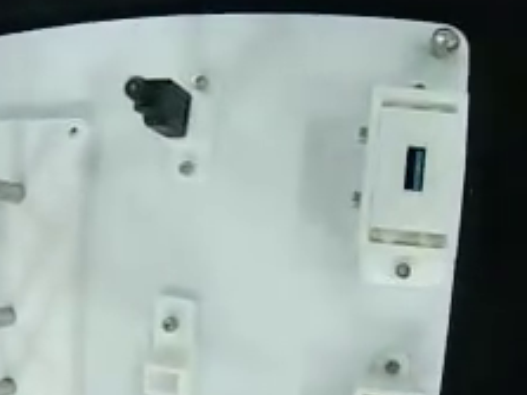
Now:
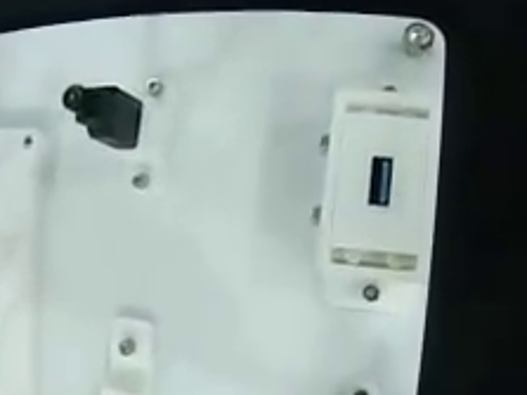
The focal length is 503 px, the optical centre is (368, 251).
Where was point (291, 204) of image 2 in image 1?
[330, 191]
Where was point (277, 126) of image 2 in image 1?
[316, 120]
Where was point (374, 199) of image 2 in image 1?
[409, 185]
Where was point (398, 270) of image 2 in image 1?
[429, 249]
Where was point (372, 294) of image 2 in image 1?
[404, 272]
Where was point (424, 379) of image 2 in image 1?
[449, 353]
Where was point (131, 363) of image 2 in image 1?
[174, 339]
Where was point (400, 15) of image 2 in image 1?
[428, 20]
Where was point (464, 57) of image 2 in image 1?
[485, 60]
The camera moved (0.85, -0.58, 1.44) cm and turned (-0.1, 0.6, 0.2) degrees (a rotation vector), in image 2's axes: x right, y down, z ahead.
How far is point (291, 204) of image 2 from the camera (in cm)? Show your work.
Match in image 1: (330, 191)
Lens distortion: small
Corrected for the turn = (330, 191) rotated by (0.1, -0.6, -0.2) degrees = (324, 190)
Shift in x = 324 − 291 = 33 px
Pixels from centre = 324 − 368 = -44 px
Depth = (focal length × move right − pixels from centre × move ahead) ÷ shift = (503 × 0.85 − (-44) × 1.44) ÷ 33 = (427.55 − (-63.36)) ÷ 33 = 490.91 ÷ 33 = 14.9 cm
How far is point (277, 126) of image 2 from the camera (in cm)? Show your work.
Match in image 1: (316, 120)
Lens distortion: small
Corrected for the turn = (316, 120) rotated by (0.1, -0.6, -0.2) degrees = (310, 119)
Shift in x = 310 − 277 = 33 px
Pixels from centre = 310 − 368 = -58 px
Depth = (focal length × move right − pixels from centre × move ahead) ÷ shift = (503 × 0.85 − (-58) × 1.44) ÷ 33 = (427.55 − (-83.52)) ÷ 33 = 511.07 ÷ 33 = 15.5 cm
